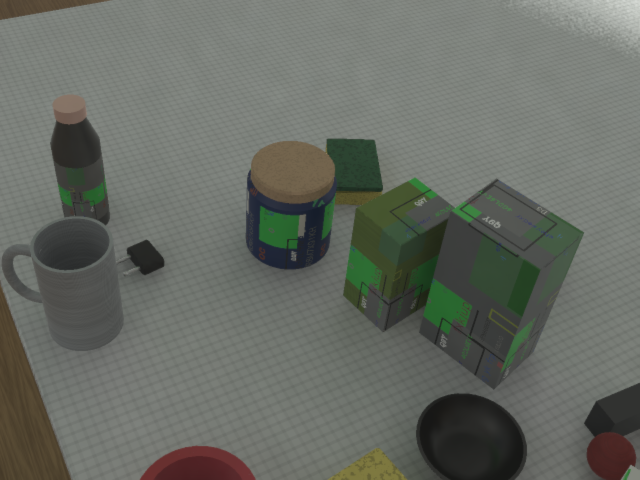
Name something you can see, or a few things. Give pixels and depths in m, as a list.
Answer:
- bowl [470, 439]: 0.712 m
- box [497, 280]: 0.683 m

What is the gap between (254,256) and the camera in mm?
845

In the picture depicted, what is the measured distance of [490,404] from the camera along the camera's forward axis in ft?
2.343

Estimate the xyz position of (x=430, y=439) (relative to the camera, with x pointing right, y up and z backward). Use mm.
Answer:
(95, -172, -702)

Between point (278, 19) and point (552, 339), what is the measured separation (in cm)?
65.1

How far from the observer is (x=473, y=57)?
3.846 feet

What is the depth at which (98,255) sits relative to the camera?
29.64 inches

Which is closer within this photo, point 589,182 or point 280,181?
point 280,181

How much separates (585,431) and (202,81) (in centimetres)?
64.6

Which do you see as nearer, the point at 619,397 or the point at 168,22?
the point at 619,397

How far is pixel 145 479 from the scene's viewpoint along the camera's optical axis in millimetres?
613

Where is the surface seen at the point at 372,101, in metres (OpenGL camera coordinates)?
(0.069, 0.182, -1.073)

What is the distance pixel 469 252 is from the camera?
692mm

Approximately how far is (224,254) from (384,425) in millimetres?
254

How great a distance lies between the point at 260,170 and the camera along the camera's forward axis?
2.587 ft

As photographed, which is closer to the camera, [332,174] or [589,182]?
[332,174]

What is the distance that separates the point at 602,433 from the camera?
2.283 ft

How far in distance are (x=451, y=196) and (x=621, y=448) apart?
1.200 ft
